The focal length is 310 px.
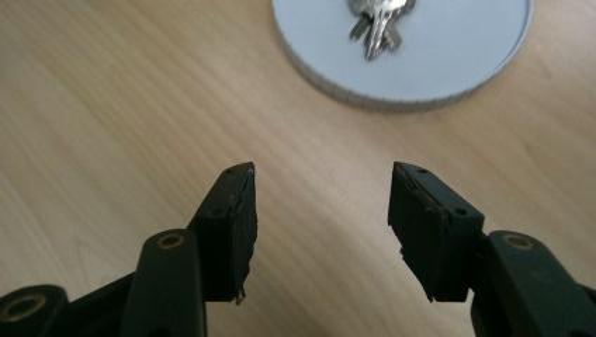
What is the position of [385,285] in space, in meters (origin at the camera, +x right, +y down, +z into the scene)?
(0.049, 0.066, 0.170)

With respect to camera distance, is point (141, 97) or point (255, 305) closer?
point (255, 305)

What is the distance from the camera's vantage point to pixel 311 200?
183 mm

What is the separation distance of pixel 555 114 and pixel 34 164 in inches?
13.18

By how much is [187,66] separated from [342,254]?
0.161 meters

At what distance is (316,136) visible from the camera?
193mm

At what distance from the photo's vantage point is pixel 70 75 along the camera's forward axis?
0.214 metres

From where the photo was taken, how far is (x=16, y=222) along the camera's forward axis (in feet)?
0.620

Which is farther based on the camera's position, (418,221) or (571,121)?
(571,121)

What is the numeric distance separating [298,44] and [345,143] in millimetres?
70

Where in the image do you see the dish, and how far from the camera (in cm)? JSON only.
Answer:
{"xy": [450, 69], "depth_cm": 18.7}

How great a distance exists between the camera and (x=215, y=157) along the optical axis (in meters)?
0.193

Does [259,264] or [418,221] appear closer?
[418,221]

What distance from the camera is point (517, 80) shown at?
0.196 m

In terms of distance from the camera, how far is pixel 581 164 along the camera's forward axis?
0.593 feet

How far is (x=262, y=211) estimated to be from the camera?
183 millimetres

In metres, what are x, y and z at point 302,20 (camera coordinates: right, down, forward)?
(0.004, -0.097, 0.200)

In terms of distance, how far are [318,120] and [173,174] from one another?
9.8 centimetres
